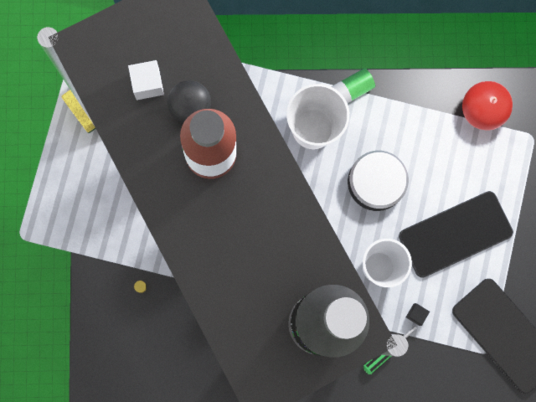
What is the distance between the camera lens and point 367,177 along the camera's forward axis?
4.411 ft

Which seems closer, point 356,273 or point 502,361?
point 356,273

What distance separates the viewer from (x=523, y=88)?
4.626 feet

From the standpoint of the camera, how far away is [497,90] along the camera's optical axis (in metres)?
1.34

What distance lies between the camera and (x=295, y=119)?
4.506 ft

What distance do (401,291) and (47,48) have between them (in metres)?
0.65

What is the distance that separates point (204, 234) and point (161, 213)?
0.157 ft

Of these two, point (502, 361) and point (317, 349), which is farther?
point (502, 361)

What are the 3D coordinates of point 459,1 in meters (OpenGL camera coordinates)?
(0.409, 0.427, -2.007)

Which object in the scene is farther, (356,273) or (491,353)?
(491,353)

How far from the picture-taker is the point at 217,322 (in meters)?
0.91

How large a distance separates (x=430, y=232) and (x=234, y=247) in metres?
0.51

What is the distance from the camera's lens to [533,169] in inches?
54.80

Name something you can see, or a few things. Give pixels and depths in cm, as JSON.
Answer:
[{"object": "can", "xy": [378, 180], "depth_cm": 134.4}, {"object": "cube", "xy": [417, 314], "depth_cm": 133.0}]

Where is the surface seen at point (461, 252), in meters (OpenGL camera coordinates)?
(0.279, -0.075, -1.360)

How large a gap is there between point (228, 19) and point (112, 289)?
35.30 inches

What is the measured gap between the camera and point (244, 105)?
3.101 feet

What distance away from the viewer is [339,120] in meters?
1.34
